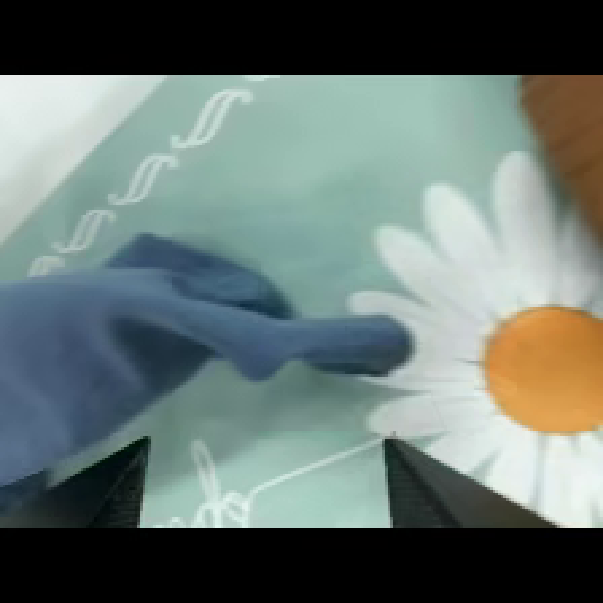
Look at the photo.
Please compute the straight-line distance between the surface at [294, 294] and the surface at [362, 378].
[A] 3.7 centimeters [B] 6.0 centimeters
A
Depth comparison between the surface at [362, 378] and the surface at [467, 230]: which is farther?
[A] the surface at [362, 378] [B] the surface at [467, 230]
A
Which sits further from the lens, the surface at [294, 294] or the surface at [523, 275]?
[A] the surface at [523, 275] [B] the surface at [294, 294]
B
